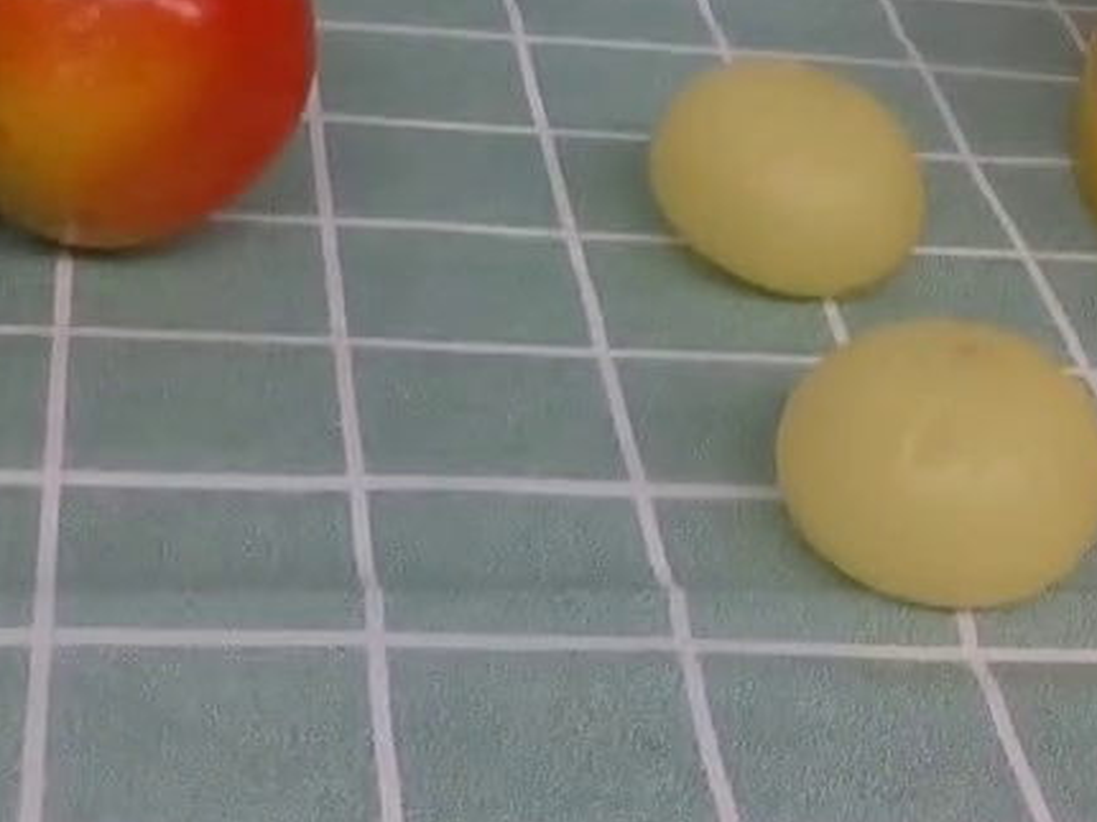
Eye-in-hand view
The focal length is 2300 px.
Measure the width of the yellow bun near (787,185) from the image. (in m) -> 0.055 m
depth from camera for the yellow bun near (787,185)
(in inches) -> 17.4 in
